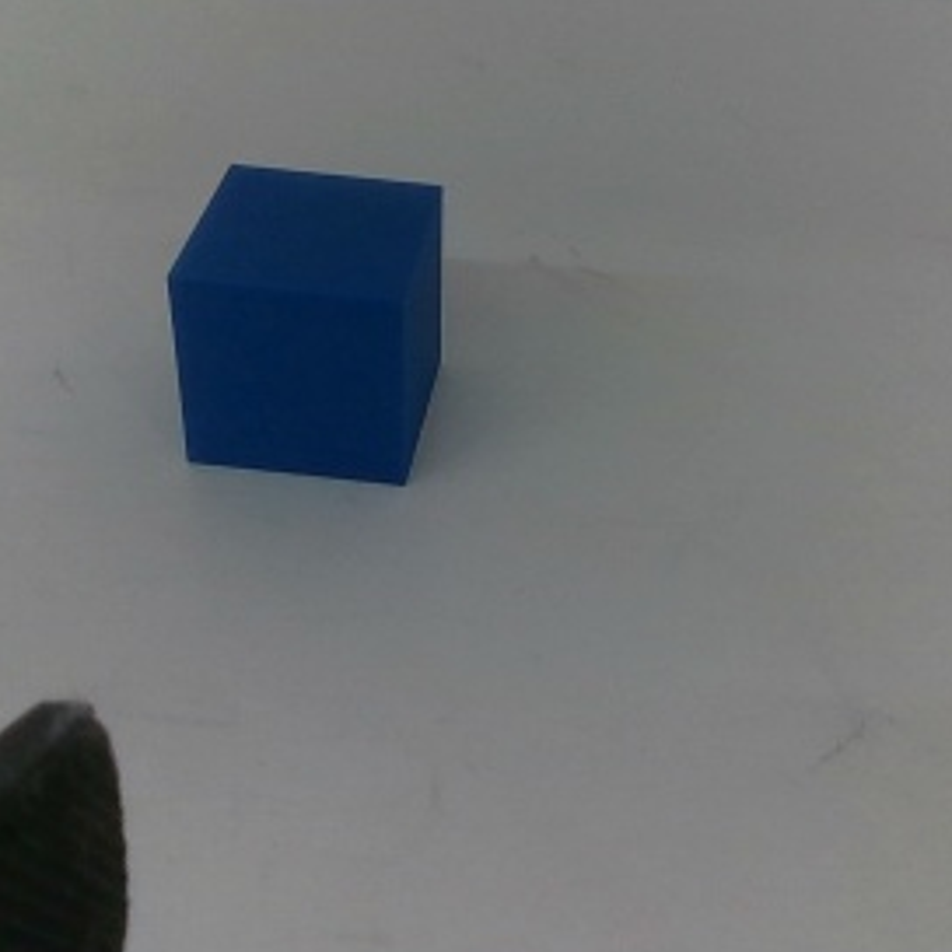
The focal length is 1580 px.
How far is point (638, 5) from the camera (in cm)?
60.6
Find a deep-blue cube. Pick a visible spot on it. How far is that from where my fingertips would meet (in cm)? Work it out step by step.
Where the fingertips would meet: at (613, 807), depth ≈ 11.9 cm
Deep-blue cube: at (302, 281), depth ≈ 34.0 cm
Ahead = object depth − fingertip depth = 34.0 − 11.9 = 22.1 cm
Right of the fingertips ≈ -5.5 cm
Down from the fingertips ≈ -5.4 cm
Distance = √(ahead² + right² + down²) = √(22.1² + (-5.5)² + (-5.4)²) = 23.4 cm
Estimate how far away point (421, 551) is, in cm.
35.3
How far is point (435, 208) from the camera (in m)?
0.375
